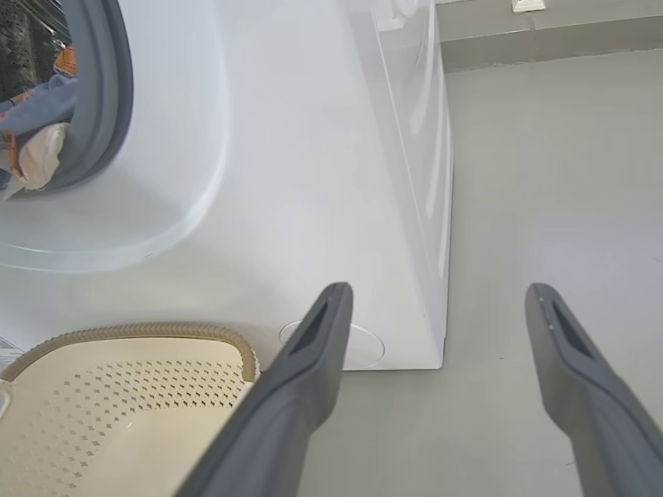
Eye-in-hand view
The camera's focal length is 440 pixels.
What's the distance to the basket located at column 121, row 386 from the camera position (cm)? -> 55.6 centimeters
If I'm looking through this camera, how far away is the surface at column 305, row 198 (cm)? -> 31.2 centimeters
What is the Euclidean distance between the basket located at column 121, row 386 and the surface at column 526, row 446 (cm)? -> 45.0 centimeters
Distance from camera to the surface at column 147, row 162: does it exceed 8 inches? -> yes
